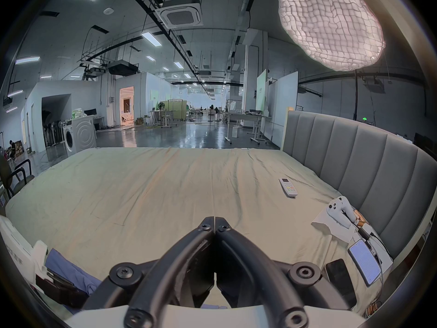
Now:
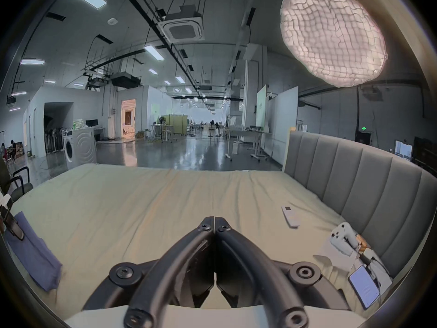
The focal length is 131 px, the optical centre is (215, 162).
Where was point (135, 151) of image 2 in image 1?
[134, 137]
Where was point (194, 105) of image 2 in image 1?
[193, 91]
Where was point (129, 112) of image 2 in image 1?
[127, 100]
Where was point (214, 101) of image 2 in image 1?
[213, 86]
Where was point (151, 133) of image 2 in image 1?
[150, 119]
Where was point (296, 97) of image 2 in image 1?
[296, 82]
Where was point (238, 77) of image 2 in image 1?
[237, 62]
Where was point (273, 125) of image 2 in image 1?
[273, 109]
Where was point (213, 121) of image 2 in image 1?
[213, 106]
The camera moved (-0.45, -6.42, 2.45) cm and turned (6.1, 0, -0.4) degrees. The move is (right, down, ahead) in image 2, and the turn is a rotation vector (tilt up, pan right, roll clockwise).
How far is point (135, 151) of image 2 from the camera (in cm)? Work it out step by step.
Match in image 1: (134, 137)
Lens distortion: too large to triangulate
Depth by eye: about 372.9 cm
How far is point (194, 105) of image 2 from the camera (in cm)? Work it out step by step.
Match in image 1: (193, 91)
Lens distortion: too large to triangulate
Depth by eye: about 676.9 cm
